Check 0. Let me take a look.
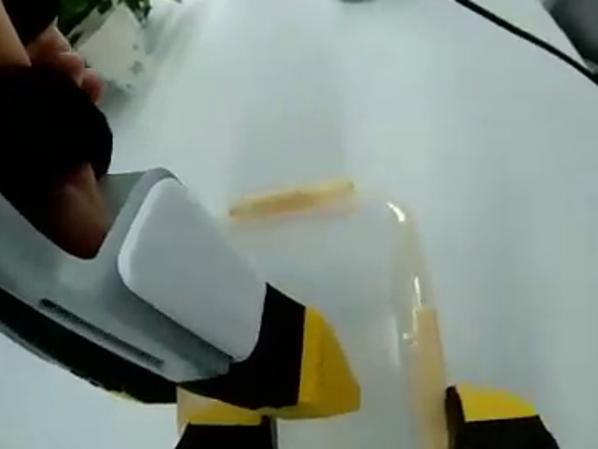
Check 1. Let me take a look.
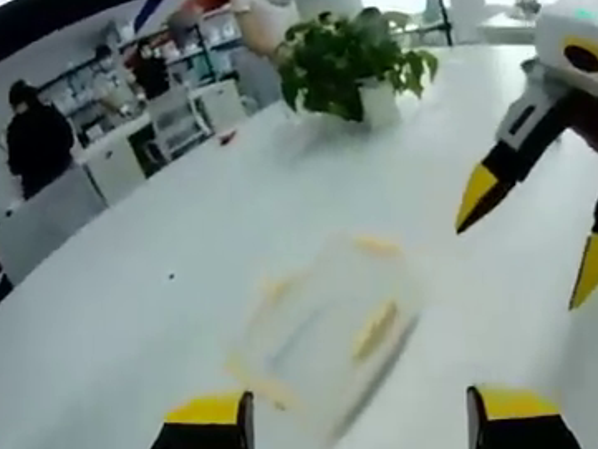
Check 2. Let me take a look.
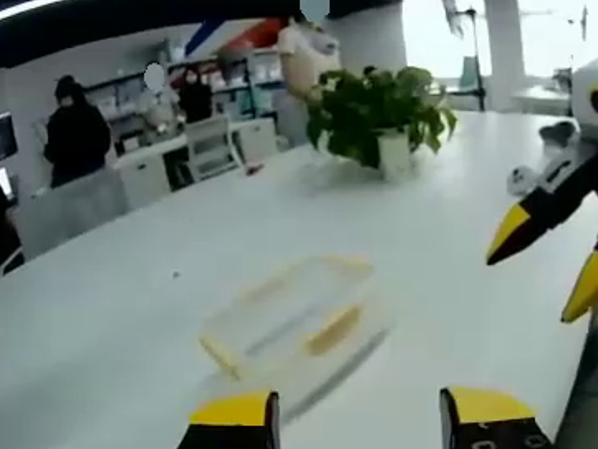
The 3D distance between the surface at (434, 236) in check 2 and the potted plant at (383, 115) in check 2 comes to 367 mm.
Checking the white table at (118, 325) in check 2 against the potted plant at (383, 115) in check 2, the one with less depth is the white table.
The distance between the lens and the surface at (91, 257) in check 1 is 719 mm.
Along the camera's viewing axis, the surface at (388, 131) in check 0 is 243 mm out.
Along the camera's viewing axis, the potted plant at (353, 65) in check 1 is 697 mm out.
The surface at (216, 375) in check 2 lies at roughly 351 mm from the camera.
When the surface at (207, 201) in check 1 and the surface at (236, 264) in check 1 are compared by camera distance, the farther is the surface at (207, 201) in check 1.
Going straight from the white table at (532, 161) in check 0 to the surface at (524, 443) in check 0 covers 195 mm.
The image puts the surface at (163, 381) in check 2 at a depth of 352 mm.
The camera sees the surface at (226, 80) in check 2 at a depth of 4164 mm.
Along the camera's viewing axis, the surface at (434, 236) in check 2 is 541 mm out.
